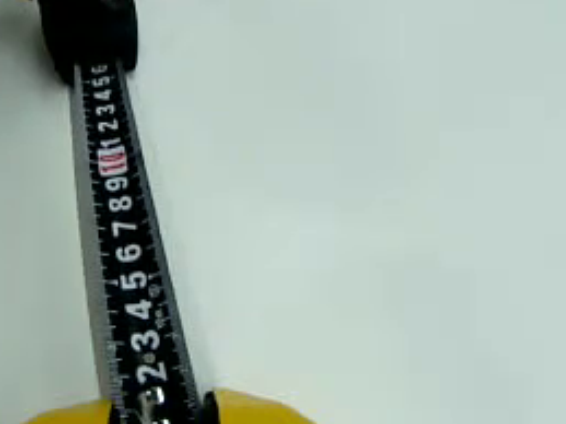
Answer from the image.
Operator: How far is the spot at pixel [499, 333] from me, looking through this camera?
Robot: ~6.1in
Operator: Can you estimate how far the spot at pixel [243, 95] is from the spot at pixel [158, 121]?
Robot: ~1.6in
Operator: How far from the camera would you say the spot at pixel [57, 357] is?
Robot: ~5.0in
